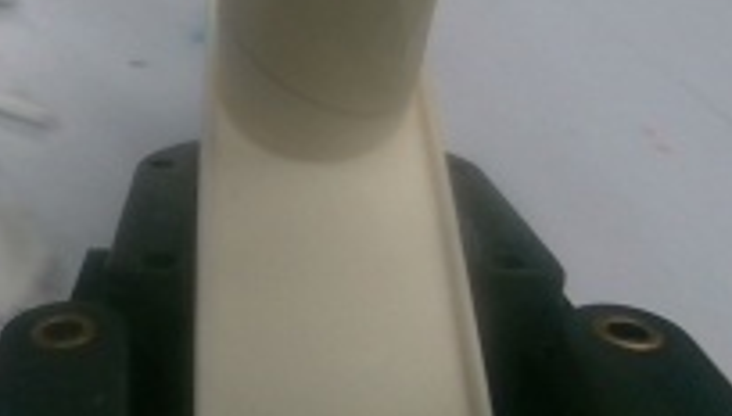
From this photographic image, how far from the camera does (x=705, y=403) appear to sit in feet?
0.223

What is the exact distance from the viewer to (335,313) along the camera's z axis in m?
0.080

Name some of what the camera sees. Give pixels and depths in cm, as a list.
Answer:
- cream handle (339, 349): 7.7 cm

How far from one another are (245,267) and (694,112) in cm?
21.9

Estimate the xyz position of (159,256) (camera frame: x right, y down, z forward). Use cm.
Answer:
(-2.2, 0.5, 8.2)

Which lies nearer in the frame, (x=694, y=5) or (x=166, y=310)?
(x=166, y=310)

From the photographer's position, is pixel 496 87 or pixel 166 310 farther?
pixel 496 87

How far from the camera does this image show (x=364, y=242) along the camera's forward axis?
0.086 metres

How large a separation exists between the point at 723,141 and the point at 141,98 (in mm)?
183

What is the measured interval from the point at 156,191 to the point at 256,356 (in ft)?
0.092

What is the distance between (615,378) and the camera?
70mm

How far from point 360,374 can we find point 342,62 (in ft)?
0.116

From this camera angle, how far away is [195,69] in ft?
0.629

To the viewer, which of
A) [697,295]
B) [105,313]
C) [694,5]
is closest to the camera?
[105,313]

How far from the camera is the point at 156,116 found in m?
0.180

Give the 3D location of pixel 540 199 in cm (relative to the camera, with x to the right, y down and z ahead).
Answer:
(4.5, -0.3, 21.7)

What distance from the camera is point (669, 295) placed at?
217mm

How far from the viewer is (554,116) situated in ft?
0.778
